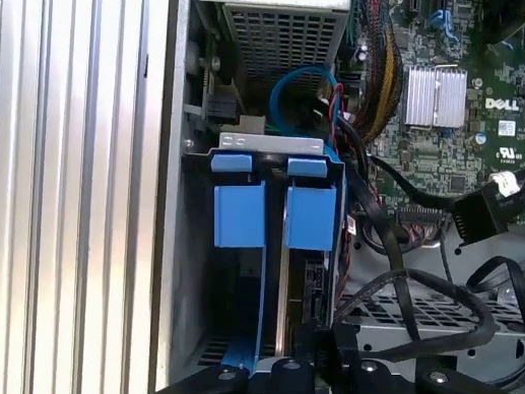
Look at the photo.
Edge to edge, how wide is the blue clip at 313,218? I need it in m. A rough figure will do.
About 0.02 metres.
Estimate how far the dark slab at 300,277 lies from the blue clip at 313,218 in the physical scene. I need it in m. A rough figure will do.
Best guess: 0.03 metres.
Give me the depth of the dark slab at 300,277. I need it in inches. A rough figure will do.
The depth is 7 inches.
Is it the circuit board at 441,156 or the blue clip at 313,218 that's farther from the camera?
The circuit board is further away.
